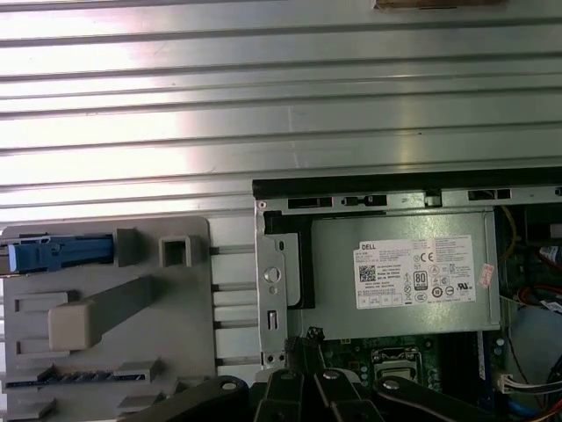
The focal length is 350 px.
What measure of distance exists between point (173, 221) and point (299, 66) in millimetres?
219

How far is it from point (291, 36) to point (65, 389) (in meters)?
0.448

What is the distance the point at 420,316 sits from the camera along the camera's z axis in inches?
8.62

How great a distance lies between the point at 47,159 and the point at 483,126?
18.99 inches

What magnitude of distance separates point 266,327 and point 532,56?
16.75 inches

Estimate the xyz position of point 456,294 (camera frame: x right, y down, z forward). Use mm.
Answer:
(112, 51, 220)

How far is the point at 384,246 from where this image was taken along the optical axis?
21.9 centimetres

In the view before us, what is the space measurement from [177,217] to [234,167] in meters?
0.081

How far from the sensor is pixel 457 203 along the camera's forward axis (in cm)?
21.2

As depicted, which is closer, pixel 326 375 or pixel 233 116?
pixel 326 375

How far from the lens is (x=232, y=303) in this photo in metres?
0.372

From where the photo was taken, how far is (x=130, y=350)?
362mm

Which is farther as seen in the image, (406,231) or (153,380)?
(153,380)

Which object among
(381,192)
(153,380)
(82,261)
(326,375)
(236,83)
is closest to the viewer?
(326,375)

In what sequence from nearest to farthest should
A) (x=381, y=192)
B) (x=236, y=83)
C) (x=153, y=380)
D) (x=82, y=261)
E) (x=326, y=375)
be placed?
1. (x=326, y=375)
2. (x=381, y=192)
3. (x=82, y=261)
4. (x=153, y=380)
5. (x=236, y=83)

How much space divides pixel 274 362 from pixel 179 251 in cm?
18.8

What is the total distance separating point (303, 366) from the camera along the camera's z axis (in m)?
0.132

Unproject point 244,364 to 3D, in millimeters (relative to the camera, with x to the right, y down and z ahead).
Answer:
(-39, 159, 370)

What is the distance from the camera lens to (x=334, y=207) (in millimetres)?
210

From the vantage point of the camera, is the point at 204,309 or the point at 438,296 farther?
the point at 204,309

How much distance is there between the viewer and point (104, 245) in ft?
1.032

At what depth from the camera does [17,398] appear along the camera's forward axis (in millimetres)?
353

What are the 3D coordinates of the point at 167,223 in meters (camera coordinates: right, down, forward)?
(-0.121, 0.009, 0.370)
